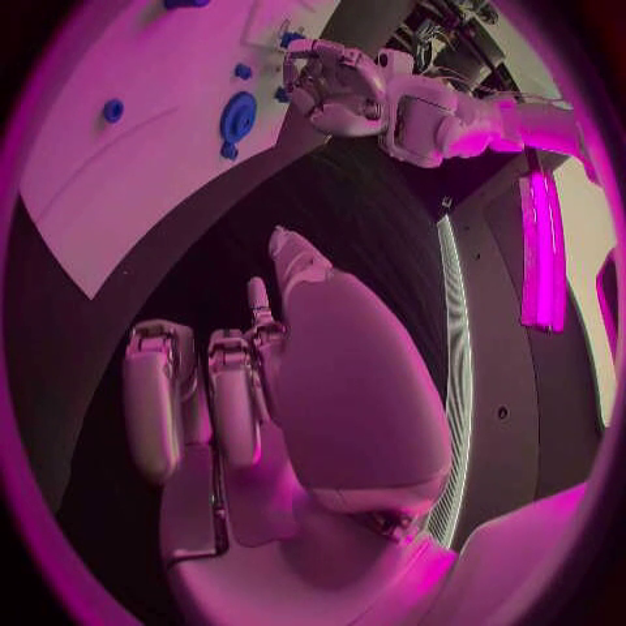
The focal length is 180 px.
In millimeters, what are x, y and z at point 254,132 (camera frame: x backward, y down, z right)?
(-230, -245, -90)

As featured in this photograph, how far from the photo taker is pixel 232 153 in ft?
0.655

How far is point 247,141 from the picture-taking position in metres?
0.231

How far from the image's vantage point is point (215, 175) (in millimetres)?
221

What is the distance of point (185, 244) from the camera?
0.265m

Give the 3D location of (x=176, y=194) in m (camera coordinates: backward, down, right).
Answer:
(-0.172, -0.124, -0.172)

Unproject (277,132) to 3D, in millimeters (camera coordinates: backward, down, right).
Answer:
(-286, -297, -64)

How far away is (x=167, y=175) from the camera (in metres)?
0.139

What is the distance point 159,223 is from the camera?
17.6 centimetres

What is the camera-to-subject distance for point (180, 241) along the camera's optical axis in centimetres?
24.6

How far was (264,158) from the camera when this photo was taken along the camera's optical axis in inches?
12.92

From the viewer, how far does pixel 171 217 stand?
0.632 feet
